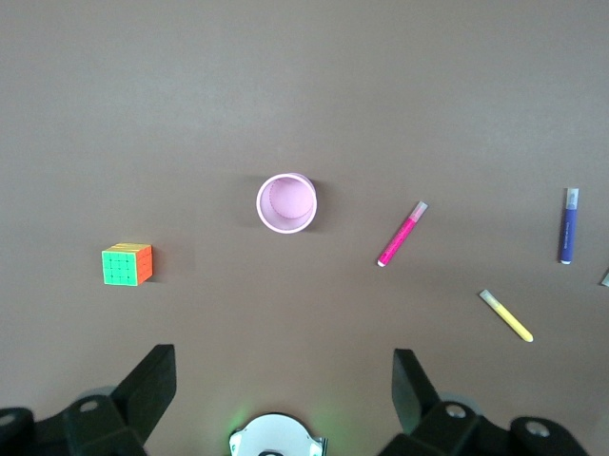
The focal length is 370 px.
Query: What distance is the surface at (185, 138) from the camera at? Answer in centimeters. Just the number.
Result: 63.5
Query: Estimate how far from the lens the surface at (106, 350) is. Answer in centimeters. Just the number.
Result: 73.1
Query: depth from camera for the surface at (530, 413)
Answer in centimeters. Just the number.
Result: 71.7
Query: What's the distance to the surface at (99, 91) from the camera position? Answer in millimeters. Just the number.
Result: 625
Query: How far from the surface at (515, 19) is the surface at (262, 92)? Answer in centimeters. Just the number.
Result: 41.4
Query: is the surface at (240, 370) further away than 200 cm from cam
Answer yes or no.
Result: No
